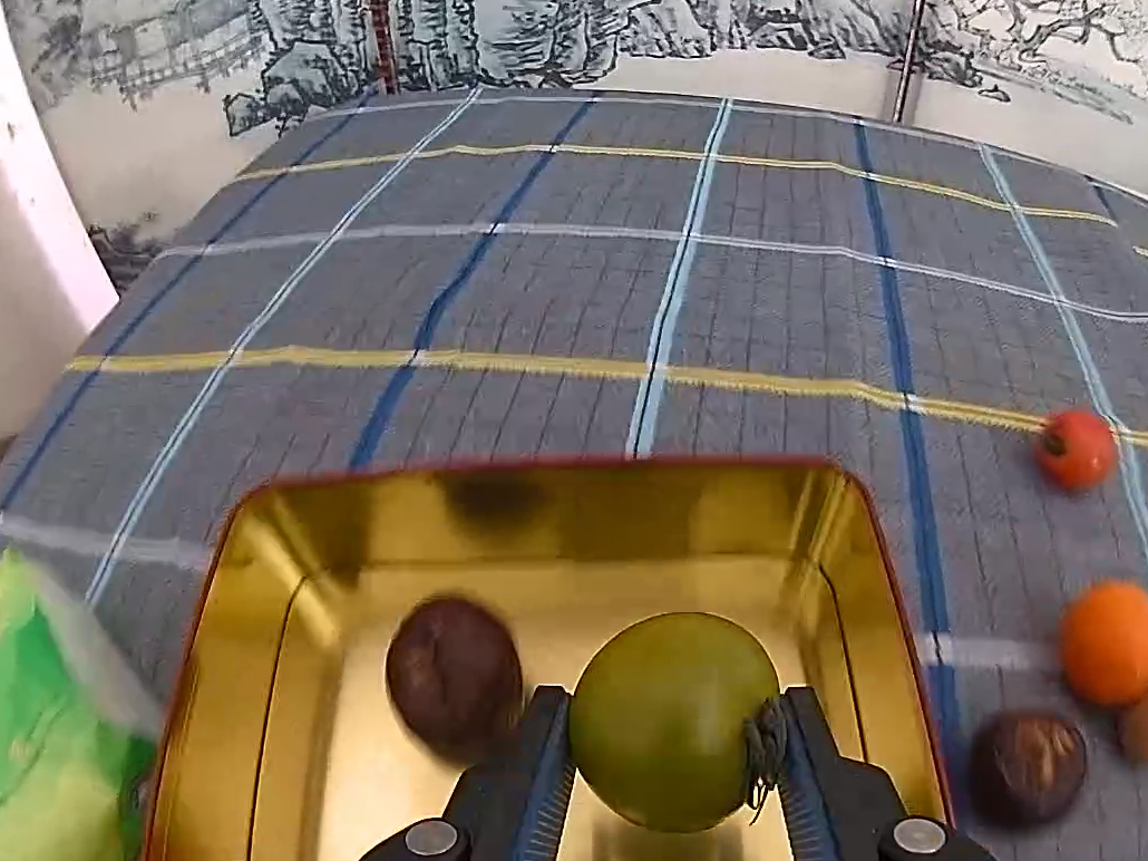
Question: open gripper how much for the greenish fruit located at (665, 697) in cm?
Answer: The real-world width of the greenish fruit located at (665, 697) is close to 2.9 cm.

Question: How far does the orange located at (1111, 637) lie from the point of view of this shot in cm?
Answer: The distance between the lens and the orange located at (1111, 637) is 17.3 cm.

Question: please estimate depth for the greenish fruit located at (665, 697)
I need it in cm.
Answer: The image puts the greenish fruit located at (665, 697) at a depth of 10.3 cm.

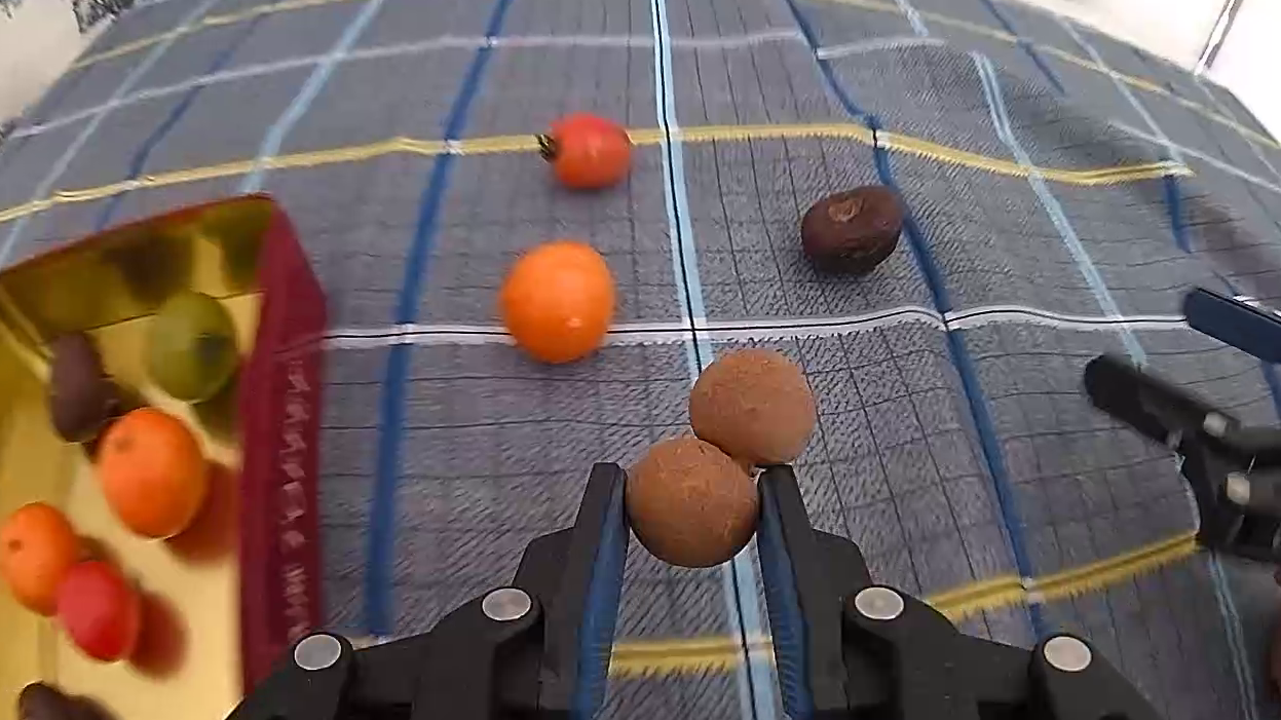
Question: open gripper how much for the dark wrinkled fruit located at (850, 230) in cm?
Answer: The real-world width of the dark wrinkled fruit located at (850, 230) is close to 4.0 cm.

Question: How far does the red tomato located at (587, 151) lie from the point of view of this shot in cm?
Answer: The distance between the lens and the red tomato located at (587, 151) is 24.5 cm.

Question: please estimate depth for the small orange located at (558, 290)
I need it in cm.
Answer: The image puts the small orange located at (558, 290) at a depth of 18.9 cm.

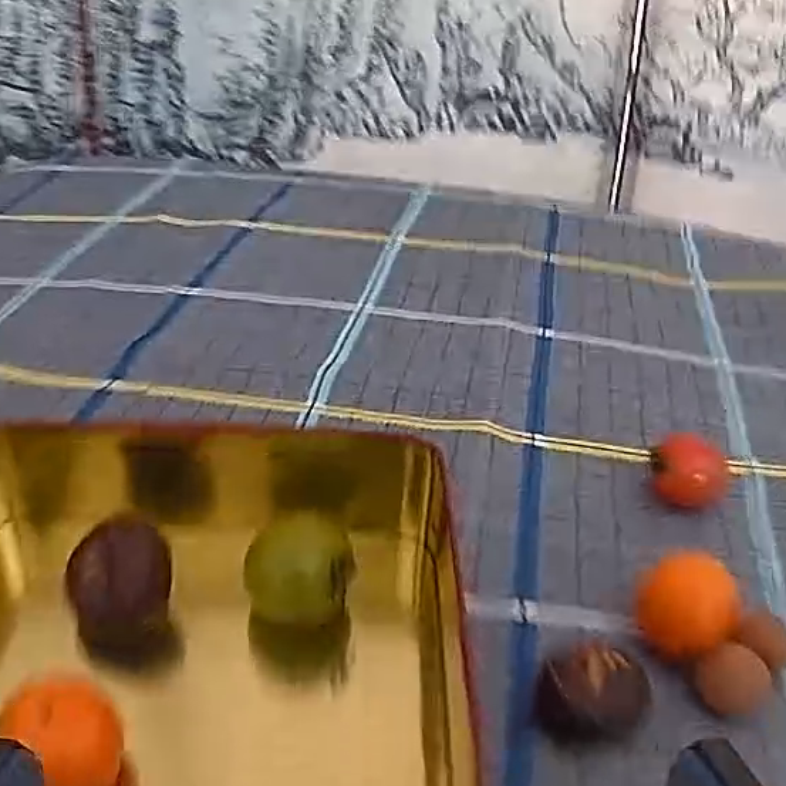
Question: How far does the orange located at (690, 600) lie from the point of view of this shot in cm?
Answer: The distance between the lens and the orange located at (690, 600) is 28.0 cm.

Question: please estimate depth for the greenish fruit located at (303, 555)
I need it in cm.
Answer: The image puts the greenish fruit located at (303, 555) at a depth of 28.3 cm.

